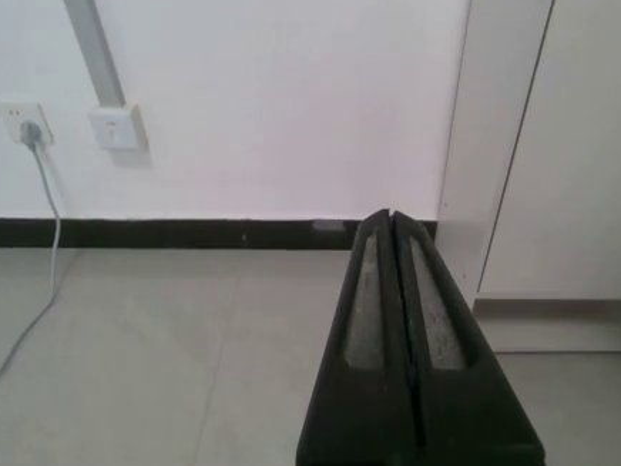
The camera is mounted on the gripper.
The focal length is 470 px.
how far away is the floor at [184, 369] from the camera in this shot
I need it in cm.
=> 72.5 centimeters
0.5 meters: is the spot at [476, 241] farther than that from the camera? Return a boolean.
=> true
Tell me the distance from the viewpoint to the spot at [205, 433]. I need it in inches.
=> 25.3 inches
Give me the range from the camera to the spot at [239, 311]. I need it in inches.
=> 31.7 inches
